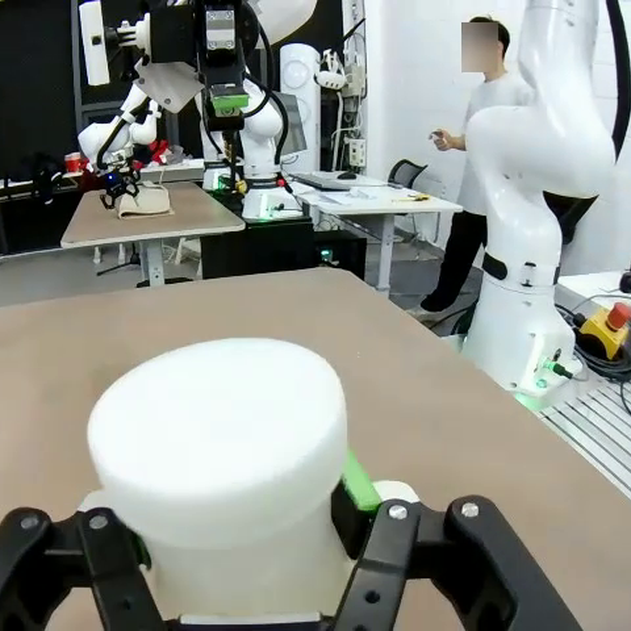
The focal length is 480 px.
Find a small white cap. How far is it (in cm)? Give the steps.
Position in the image: (218, 439)
Edges: (94, 462), (345, 426)
Size in pixels = sqrt((345 - 94)^2 + (462 - 426)^2) = 254 px
True size: about 5.8 cm
Depth = focal length * true size / size in pixels = 480 * 5.8 / 254 = 11.0 cm
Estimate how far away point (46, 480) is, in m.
0.305
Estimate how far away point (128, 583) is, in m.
0.084
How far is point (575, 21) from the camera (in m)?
0.407
